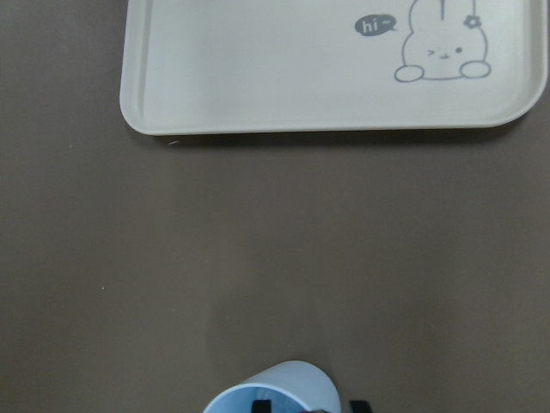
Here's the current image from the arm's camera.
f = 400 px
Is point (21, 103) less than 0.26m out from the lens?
no

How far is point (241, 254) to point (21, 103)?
~0.268m

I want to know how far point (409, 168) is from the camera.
~0.266m

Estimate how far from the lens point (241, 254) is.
~0.297m

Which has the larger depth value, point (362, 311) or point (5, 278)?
point (5, 278)

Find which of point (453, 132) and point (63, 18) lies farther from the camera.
point (63, 18)

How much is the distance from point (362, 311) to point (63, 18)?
~0.372m

